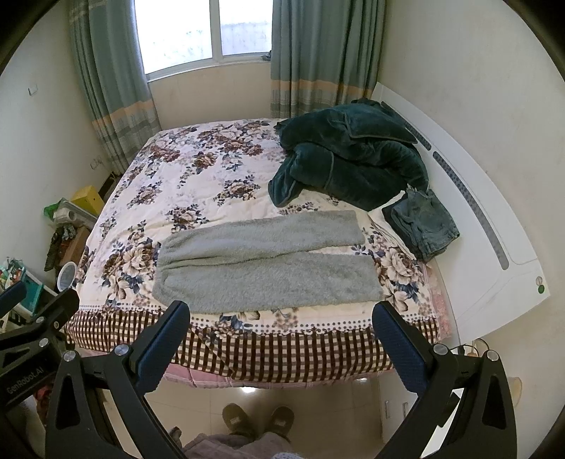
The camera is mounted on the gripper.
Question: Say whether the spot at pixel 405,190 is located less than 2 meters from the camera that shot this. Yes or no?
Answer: yes

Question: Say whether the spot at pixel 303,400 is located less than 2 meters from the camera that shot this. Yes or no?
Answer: yes

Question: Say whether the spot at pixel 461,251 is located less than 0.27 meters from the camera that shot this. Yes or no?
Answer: no

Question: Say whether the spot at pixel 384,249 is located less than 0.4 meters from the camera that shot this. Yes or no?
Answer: no

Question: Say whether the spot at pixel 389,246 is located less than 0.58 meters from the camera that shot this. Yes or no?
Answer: no

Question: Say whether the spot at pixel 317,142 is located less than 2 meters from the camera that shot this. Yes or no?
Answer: yes

